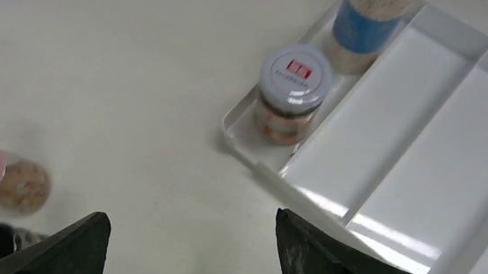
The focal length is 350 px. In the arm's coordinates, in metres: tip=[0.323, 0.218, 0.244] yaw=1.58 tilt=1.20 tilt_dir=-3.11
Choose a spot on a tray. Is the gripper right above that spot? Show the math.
Tray: pixel (392, 160)
Where the gripper would land: (216, 261)
Error right in the picture ≈ 0.187 m
Error up in the picture ≈ 0.099 m
Picture right, in the arm's axes = (cos(yaw), sin(yaw)) = (cos(1.58), sin(1.58)) = (-0.009, 1.000)
Picture up, in the arm's axes = (-sin(yaw), cos(yaw)) = (-1.000, -0.009)
Move = error right × picture right + error up × picture up = 0.187 × (-0.009, 1.000) + 0.099 × (-1.000, -0.009) = (-0.101, 0.186) m
Target = tip + move = (0.323, 0.218) + (-0.101, 0.186) = (0.222, 0.404) m
Distance to move = √((-0.101)² + 0.186²) = 0.212 m
Lined up (within 0.02 m)? 0.212 ≥ 0.02, so no
